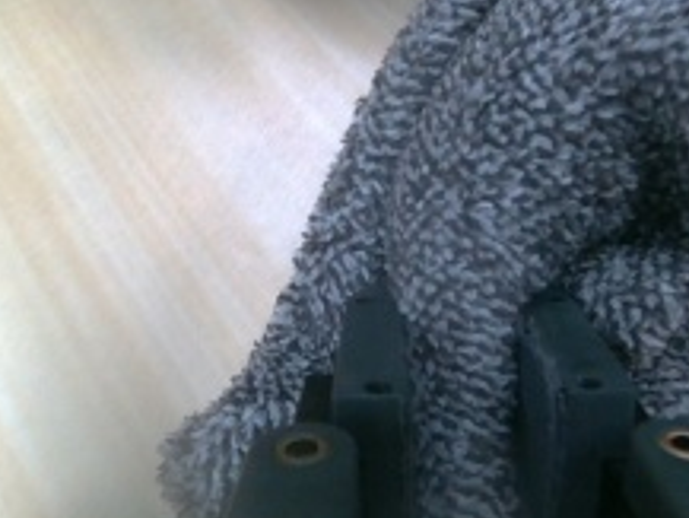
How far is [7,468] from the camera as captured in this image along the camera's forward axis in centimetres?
12.8

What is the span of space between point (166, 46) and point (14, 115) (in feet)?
0.12

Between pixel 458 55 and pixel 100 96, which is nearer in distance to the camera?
pixel 458 55

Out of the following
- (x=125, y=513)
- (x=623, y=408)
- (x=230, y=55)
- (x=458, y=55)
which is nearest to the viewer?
(x=623, y=408)

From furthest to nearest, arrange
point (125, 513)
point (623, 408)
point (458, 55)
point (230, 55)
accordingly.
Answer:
point (230, 55) → point (125, 513) → point (458, 55) → point (623, 408)

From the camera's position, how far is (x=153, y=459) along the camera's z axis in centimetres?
12.4

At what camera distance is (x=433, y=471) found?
0.252 feet

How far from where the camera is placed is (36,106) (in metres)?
0.15

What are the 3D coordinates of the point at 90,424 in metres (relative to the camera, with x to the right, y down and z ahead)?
(-0.046, 0.030, 0.128)

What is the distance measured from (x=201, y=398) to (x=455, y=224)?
7.0 cm

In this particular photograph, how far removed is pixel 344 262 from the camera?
89 mm

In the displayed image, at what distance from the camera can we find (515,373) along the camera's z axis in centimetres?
7.6

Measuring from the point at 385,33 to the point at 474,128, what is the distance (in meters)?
0.08

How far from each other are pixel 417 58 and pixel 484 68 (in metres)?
0.01

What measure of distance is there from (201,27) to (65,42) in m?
0.03

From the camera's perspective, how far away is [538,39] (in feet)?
0.24

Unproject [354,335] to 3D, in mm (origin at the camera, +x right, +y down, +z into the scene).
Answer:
(1, 8, 75)

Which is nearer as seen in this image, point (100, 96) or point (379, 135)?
point (379, 135)

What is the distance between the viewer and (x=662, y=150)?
0.07m

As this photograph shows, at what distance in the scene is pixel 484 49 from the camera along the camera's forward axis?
77 mm

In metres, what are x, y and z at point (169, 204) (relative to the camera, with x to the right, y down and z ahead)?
(-0.034, -0.011, 0.142)

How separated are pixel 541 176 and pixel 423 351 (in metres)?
0.02

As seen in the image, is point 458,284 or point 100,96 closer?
point 458,284
